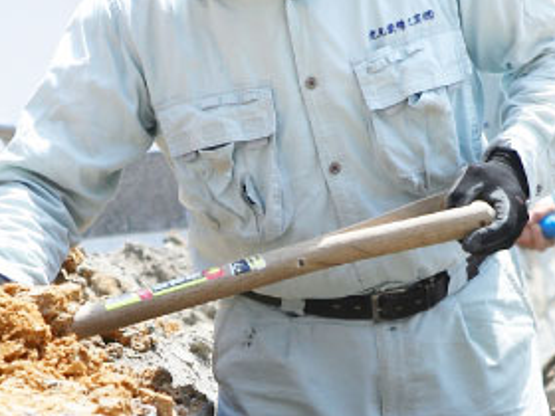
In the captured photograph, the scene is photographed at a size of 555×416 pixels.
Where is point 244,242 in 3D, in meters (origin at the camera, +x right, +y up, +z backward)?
(-0.07, -0.08, -3.39)

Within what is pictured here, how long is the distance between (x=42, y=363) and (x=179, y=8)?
0.93m

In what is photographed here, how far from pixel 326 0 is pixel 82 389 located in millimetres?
1061

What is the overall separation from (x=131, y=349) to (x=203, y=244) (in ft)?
1.02

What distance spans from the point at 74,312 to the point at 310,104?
2.31 ft

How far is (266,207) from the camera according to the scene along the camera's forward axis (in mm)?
3307

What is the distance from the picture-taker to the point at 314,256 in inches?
118

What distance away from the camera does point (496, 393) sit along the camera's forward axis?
3.28m

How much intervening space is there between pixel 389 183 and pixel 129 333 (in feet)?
2.41

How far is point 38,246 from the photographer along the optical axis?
10.3 ft

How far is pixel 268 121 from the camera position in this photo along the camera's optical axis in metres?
3.28

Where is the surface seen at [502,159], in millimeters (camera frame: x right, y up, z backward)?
(480, 103, -3197)

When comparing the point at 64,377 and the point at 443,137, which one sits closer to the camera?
the point at 64,377

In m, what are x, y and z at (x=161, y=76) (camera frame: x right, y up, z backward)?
(-0.26, 0.30, -3.37)

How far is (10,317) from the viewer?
9.32 feet

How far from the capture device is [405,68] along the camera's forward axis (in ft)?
10.7

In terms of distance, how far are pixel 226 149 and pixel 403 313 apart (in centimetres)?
53

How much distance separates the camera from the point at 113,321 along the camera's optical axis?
3042mm

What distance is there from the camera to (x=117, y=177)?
11.4 feet
